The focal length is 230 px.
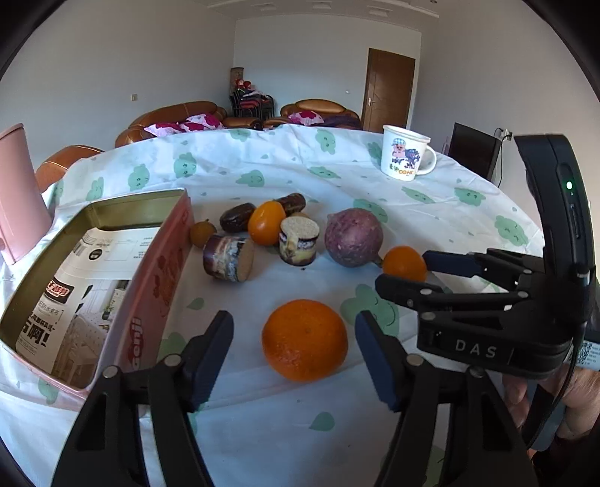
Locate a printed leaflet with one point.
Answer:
[71,292]

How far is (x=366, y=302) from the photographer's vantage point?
0.168 m

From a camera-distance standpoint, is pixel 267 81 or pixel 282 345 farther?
pixel 267 81

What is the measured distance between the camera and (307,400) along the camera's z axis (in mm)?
110

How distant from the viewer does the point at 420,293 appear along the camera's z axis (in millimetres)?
115

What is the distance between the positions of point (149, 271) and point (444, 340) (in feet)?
0.561

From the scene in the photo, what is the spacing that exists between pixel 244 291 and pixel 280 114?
171.36 inches

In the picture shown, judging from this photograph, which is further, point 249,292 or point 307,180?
point 307,180

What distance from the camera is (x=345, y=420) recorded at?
100 millimetres

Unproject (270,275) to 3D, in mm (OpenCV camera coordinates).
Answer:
(-19, 16, 186)

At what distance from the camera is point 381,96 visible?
3.272 meters

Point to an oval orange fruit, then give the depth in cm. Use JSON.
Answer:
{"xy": [265, 221], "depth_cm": 19.7}

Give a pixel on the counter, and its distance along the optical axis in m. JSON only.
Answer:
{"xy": [375, 195], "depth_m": 0.322}

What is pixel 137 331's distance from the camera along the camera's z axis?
4.09 inches

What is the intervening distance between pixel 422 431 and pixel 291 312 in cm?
8.7

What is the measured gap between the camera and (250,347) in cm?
13.5

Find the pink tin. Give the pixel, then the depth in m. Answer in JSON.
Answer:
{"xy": [157, 262], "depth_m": 0.138}

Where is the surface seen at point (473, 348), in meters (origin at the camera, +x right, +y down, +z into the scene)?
(0.080, 0.041, 0.072)

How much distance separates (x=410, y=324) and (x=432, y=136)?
12.690 feet

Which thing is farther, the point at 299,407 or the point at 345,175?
the point at 345,175

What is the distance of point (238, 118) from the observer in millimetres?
3151
